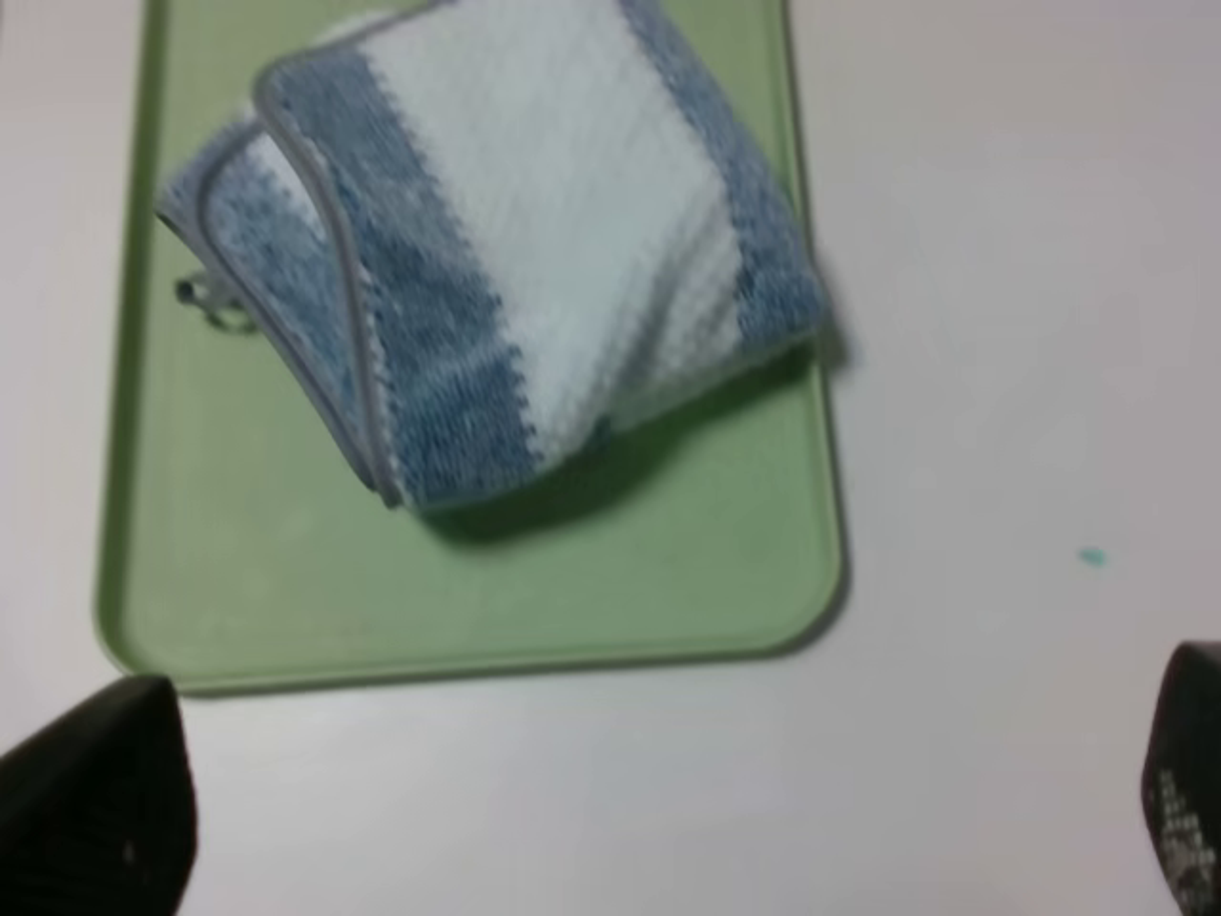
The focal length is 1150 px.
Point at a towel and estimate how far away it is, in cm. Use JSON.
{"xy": [506, 229], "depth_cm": 40.2}
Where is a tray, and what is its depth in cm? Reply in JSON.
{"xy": [256, 573], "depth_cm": 43.3}
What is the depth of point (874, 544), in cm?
42.1
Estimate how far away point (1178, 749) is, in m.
0.10
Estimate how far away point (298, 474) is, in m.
0.44
